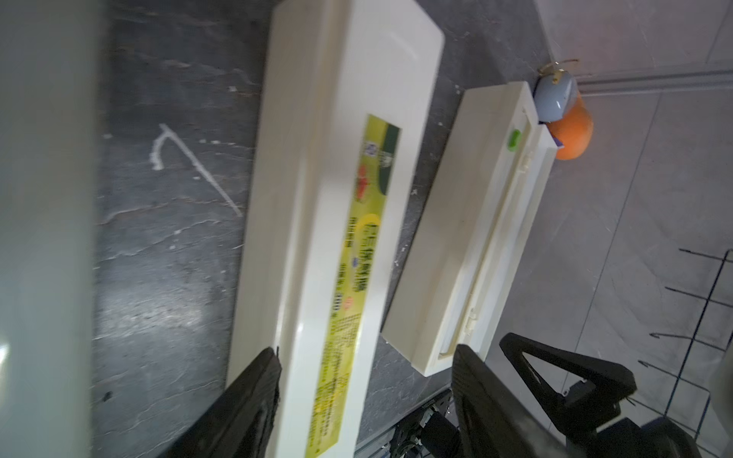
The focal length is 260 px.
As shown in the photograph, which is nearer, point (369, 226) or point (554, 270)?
point (369, 226)

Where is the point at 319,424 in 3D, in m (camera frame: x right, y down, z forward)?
(-0.030, 0.123, 0.164)

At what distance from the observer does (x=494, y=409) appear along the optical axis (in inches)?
2.46

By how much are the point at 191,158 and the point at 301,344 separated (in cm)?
12.6

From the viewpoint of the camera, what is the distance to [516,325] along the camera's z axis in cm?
72.9

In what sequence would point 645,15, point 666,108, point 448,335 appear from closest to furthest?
point 448,335 < point 645,15 < point 666,108

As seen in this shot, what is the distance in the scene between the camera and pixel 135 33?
5.22 inches

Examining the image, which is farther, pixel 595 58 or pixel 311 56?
pixel 595 58

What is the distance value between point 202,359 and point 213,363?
0.011 meters

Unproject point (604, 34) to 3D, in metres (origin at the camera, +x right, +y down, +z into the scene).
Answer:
(0.479, -0.346, 0.511)

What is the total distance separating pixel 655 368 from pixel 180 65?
0.898 m

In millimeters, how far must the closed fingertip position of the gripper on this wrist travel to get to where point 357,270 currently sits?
64

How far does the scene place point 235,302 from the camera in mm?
202

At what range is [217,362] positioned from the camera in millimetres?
202

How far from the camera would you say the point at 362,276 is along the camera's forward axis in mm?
161

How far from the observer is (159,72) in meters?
0.142

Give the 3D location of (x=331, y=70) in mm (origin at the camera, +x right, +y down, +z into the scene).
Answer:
(-16, -64, 118)

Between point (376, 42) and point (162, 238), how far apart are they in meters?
0.166

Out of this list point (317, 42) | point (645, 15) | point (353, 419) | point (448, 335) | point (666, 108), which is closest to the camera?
point (317, 42)

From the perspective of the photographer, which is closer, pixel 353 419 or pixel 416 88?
pixel 416 88

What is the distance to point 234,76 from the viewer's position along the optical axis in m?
0.167

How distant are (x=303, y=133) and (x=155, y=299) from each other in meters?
0.143

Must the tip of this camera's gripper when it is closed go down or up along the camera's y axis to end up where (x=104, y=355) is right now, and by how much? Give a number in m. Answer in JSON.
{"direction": "down", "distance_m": 0.027}

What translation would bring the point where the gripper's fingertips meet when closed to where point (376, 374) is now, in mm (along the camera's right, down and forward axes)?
(15, 156, 269)

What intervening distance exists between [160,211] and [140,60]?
0.078m

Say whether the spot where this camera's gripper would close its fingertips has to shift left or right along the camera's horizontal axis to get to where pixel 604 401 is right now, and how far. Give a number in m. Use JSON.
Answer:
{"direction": "right", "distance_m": 0.165}

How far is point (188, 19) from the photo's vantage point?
145 millimetres
